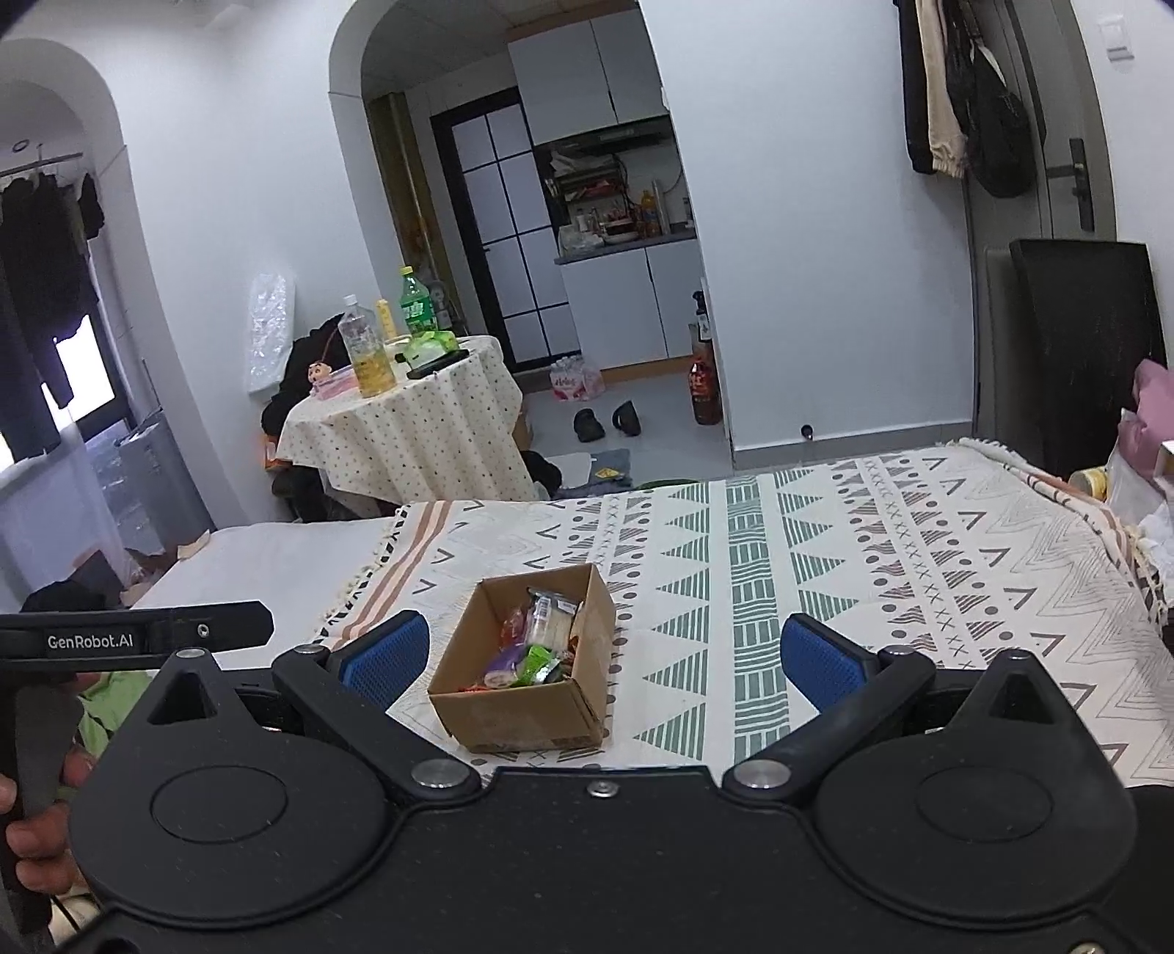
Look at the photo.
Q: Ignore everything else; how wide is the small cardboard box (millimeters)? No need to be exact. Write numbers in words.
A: one hundred eighty-one millimetres
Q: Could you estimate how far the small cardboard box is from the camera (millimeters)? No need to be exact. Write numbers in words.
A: four hundred seventy-nine millimetres
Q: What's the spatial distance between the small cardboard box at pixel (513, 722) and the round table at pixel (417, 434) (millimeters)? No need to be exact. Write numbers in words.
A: seven hundred ninety-five millimetres
